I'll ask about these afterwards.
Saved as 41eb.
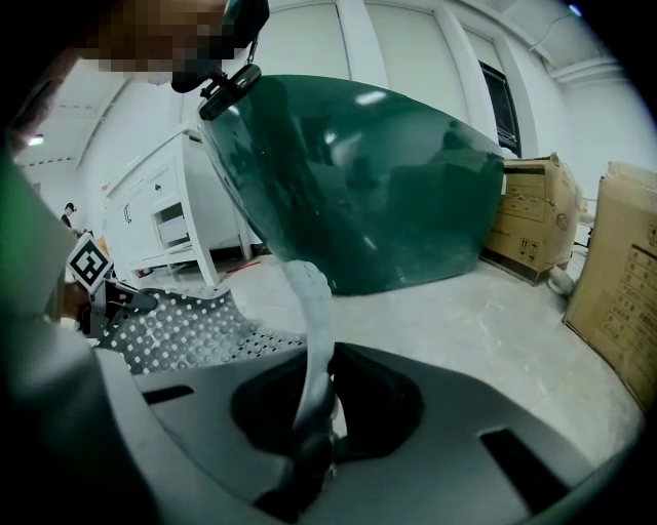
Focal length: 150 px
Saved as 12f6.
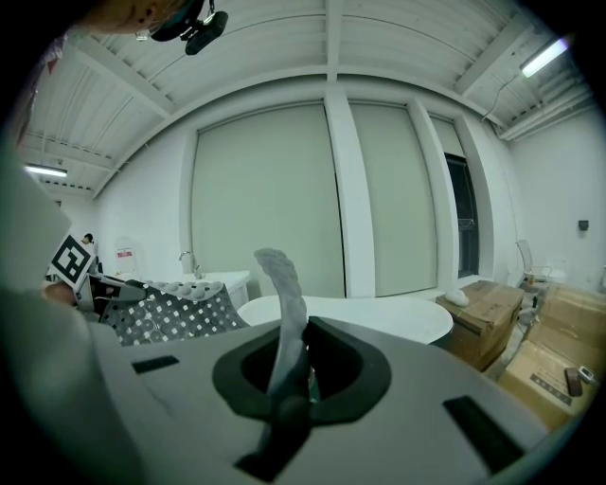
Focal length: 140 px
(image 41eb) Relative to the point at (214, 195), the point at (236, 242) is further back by 301 mm.
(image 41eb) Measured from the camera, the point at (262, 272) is 774 mm away.
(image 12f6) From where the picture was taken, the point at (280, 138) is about 1275 mm away.
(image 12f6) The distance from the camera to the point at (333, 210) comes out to 1277 mm.
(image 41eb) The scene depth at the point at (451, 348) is 278 mm.
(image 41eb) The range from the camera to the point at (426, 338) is 318 mm.
